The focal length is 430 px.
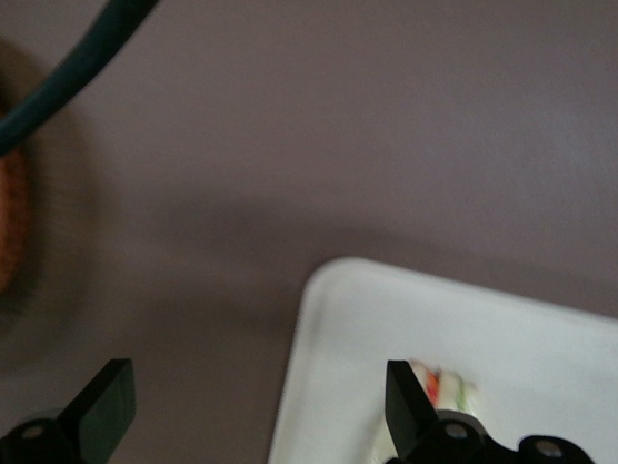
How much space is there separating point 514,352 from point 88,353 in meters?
0.317

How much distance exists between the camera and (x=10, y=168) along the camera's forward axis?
30.2cm

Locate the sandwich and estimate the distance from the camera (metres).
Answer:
(450, 388), 0.285 metres

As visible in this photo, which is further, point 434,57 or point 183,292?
point 183,292

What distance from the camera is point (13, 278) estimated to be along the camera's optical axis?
347mm

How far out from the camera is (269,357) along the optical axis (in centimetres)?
31.4

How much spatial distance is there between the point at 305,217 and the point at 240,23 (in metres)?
0.139

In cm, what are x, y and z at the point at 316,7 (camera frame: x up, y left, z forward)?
(14.7, -0.5, 27.9)

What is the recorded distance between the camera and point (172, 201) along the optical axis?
1.030 ft

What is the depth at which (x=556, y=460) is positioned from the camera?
9.4cm

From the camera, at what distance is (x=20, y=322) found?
0.352m

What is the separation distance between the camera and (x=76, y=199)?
0.328 m

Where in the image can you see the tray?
(515, 338)

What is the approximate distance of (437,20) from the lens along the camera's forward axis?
26.6 cm

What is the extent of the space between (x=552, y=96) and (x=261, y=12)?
0.191 meters

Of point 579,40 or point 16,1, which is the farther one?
point 16,1

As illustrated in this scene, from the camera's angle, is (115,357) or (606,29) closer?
(606,29)

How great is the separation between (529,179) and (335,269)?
13.3cm

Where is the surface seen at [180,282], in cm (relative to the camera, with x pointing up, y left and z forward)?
(-3.7, 9.6, 32.0)
